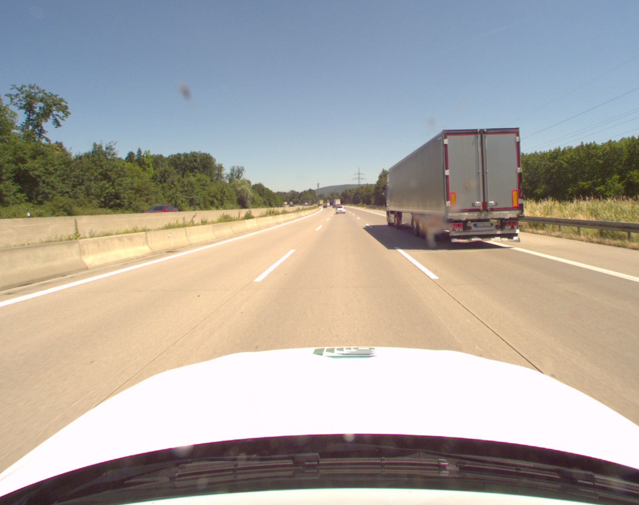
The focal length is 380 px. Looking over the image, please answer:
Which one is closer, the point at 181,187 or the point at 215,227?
the point at 215,227

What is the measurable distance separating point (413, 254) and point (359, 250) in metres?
1.98

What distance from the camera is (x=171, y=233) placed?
16.2m

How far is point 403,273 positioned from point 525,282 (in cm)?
237

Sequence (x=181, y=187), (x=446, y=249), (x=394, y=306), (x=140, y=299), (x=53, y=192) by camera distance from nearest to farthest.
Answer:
1. (x=394, y=306)
2. (x=140, y=299)
3. (x=446, y=249)
4. (x=53, y=192)
5. (x=181, y=187)

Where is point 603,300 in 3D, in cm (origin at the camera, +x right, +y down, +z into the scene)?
(426, 70, 560)

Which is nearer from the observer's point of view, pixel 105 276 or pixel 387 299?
pixel 387 299

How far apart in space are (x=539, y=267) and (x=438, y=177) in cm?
551

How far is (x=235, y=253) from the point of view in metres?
13.4

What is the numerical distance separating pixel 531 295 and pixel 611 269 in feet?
11.0

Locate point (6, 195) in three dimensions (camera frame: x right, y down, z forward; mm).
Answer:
(-31918, -5968, 40310)

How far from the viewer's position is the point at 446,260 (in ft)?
32.1

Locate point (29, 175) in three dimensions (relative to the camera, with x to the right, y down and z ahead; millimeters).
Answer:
(-31998, -8613, 43194)

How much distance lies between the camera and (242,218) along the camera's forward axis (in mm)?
30052

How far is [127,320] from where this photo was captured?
5.54 metres

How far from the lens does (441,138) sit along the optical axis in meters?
12.3

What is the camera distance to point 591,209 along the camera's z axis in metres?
18.8

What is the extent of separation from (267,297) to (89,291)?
380 cm

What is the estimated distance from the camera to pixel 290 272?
893 cm

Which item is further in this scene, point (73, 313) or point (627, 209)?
point (627, 209)

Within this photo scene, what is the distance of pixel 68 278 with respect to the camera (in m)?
9.19

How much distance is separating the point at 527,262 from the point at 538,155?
13.0ft

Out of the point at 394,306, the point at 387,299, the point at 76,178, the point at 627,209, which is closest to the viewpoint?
the point at 394,306
